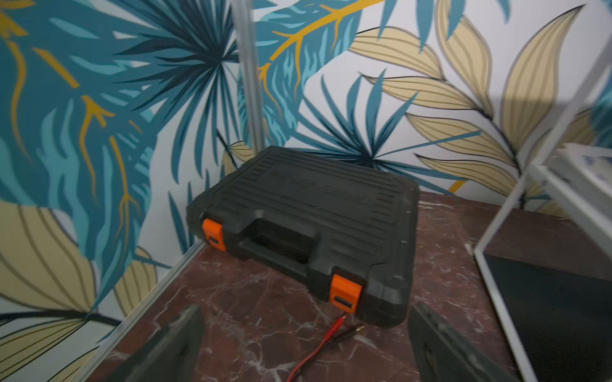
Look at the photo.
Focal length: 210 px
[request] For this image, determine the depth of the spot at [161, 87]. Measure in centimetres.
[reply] ~32.8 cm
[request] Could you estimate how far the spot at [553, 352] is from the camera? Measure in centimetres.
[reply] ~25.7 cm
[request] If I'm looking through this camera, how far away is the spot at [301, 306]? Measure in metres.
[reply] ~0.308 m
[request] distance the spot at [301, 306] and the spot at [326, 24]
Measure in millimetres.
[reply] ~495 mm
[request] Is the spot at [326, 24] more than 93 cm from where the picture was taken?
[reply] no
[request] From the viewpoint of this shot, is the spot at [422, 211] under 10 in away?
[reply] no
